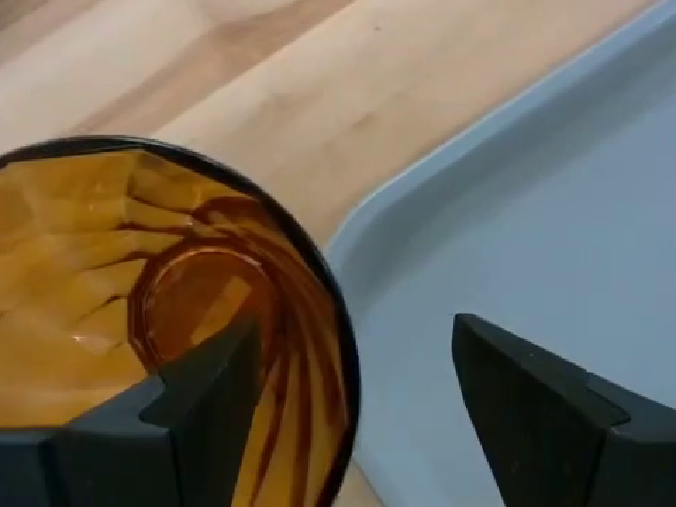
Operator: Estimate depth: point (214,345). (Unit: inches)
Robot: Point (214,345) sits about 3.3 in away.
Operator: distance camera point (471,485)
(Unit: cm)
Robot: Roughly 19.4 cm.
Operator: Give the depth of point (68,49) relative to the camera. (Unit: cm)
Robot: Its depth is about 18.1 cm.
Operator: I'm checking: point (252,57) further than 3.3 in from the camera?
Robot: Yes
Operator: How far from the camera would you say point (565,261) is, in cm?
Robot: Its depth is about 19.7 cm.
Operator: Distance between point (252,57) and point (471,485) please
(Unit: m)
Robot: Best guess: 0.202 m.
